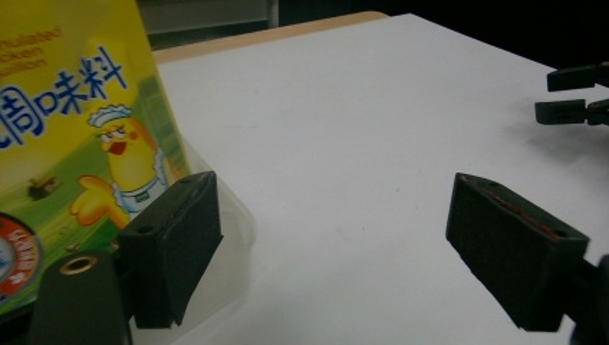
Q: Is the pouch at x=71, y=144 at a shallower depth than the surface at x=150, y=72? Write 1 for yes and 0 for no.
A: 1
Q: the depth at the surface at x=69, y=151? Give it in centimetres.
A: 13.2 centimetres, roughly.
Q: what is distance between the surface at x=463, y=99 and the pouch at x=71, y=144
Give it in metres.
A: The distance is about 0.394 metres.
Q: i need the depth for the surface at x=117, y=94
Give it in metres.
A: That's 0.146 metres.
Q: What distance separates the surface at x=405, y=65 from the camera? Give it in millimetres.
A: Approximately 440 millimetres.
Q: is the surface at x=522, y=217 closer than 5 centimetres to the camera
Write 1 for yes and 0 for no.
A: 0
